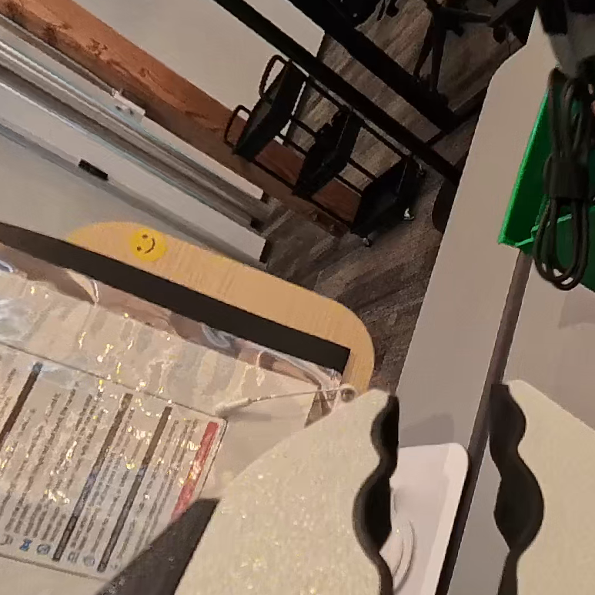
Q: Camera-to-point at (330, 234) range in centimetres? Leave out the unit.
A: 365.6
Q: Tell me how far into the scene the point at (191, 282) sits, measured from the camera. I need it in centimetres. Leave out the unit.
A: 50.6
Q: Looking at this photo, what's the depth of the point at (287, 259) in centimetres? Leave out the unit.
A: 424.6
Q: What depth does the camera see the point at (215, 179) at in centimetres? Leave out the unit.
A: 520.7
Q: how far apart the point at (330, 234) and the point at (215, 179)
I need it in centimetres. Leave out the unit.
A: 178.5
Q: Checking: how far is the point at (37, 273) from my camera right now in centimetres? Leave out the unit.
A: 48.3
